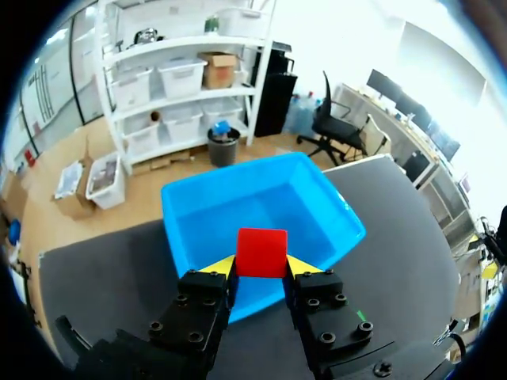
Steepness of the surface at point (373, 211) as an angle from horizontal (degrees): 0 degrees
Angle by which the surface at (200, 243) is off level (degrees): 4 degrees
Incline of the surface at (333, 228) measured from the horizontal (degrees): 88 degrees
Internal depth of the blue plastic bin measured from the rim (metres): 0.07 m
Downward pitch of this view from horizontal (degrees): 50 degrees
